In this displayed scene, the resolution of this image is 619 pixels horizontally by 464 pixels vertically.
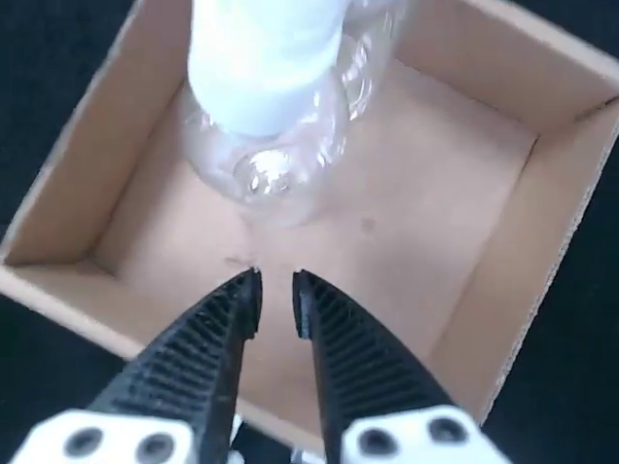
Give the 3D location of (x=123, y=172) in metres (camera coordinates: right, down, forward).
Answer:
(-0.079, -0.025, 0.187)

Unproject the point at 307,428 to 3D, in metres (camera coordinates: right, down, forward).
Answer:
(-0.001, 0.062, 0.141)

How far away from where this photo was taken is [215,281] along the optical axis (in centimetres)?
19.6

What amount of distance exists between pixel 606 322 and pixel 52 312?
220mm

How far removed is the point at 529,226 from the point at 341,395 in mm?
122

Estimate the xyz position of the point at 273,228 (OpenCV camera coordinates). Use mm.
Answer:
(-16, -2, 198)

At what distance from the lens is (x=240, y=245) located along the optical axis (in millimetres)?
197

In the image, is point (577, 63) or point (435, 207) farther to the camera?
point (435, 207)

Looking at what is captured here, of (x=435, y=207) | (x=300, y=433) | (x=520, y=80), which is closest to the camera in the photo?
(x=300, y=433)

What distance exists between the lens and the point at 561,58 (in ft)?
0.505

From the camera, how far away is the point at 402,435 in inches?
3.03

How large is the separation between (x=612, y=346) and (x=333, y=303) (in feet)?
0.498

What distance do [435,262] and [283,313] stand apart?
0.235 feet

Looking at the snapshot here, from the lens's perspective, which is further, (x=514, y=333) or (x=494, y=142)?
(x=494, y=142)

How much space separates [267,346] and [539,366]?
0.119 m

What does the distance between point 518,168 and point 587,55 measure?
0.192ft

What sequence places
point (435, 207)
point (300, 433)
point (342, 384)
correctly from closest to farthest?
point (342, 384)
point (300, 433)
point (435, 207)

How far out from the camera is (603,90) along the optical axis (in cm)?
15.5

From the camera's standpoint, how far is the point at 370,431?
7.8 cm

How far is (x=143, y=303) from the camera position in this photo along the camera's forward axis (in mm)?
181

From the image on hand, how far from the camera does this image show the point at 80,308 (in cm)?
14.1

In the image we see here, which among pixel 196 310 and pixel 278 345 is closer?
pixel 196 310

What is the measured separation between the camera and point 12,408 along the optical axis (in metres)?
0.191
